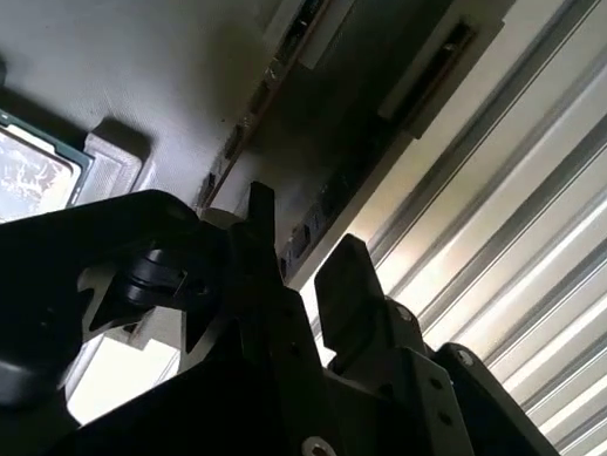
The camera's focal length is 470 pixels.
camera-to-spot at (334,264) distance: 14.6 centimeters
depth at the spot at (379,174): 13.9 centimeters
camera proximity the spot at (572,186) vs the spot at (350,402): The spot at (350,402)
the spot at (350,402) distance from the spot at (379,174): 7.6 centimeters
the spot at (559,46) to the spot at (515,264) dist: 8.2 centimeters
